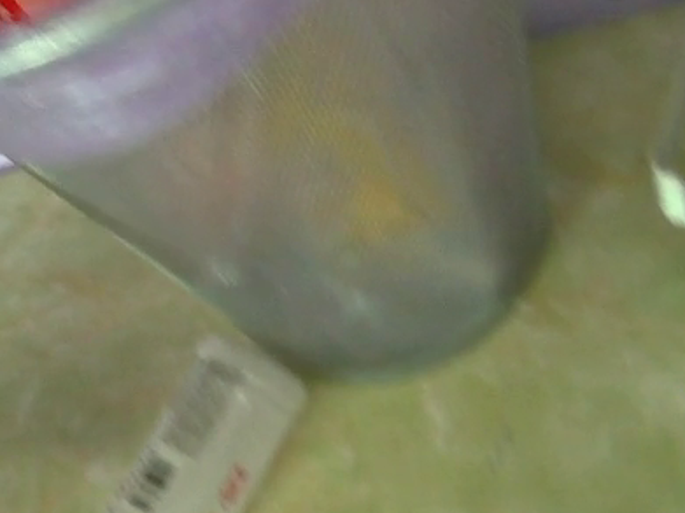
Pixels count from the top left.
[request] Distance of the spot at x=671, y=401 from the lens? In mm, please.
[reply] 334mm
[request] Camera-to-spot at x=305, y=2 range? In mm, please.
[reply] 196mm
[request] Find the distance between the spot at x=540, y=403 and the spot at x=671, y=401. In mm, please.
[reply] 63mm
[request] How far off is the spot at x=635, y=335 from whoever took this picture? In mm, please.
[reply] 359mm
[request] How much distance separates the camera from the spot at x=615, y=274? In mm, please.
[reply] 382mm
